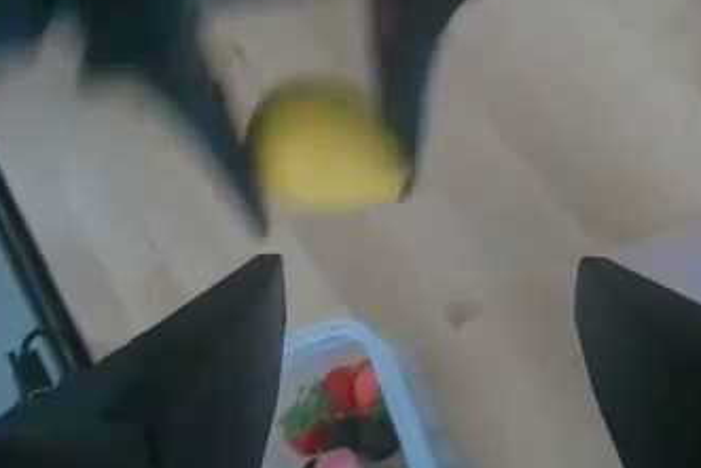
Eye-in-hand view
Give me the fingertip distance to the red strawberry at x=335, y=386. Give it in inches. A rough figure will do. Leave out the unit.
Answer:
12
